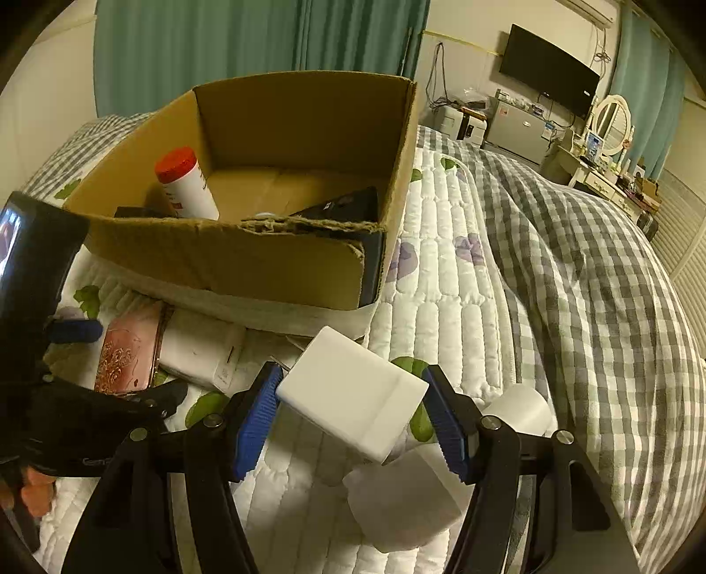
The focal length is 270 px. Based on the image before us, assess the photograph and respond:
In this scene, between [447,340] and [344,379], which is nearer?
[344,379]

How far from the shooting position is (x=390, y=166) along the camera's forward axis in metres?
0.238

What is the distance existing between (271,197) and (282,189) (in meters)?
0.015

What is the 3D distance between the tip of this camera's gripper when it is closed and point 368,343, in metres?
0.040

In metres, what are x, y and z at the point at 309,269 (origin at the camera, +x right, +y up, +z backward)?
(-0.015, 0.010, -0.095)

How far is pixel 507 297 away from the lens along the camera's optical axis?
0.570 feet

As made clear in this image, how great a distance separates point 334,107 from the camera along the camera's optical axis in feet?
0.641

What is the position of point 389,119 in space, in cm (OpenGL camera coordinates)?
(3.2, 15.1, -19.7)

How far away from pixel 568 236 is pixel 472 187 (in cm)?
12.4

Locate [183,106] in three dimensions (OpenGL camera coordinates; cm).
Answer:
(-16.2, 18.2, -17.5)

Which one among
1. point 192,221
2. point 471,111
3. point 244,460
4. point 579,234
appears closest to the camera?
point 244,460

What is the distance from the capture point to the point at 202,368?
0.459ft

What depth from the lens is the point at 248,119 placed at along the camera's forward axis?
0.212 m

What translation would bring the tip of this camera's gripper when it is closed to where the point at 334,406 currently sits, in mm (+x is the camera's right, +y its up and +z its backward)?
(-7, -3, 37)

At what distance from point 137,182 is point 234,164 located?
4.90 inches

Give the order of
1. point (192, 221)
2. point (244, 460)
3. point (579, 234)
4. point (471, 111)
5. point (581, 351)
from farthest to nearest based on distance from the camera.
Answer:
point (471, 111) → point (579, 234) → point (581, 351) → point (192, 221) → point (244, 460)

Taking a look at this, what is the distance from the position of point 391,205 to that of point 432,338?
0.102 metres

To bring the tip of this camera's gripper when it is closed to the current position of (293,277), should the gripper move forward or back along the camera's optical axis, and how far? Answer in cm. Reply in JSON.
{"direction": "back", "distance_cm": 2.9}

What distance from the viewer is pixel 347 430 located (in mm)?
88

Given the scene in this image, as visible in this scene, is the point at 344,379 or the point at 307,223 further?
the point at 344,379

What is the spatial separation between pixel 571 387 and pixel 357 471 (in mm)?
128

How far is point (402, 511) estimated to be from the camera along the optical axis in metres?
0.079

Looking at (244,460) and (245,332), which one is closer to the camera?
(244,460)

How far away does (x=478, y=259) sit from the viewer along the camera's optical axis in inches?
7.90

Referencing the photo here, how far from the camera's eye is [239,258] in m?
0.094

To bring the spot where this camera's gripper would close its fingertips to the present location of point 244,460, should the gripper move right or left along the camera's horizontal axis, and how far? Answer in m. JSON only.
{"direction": "left", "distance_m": 0.031}

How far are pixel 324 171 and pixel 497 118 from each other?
151.7cm
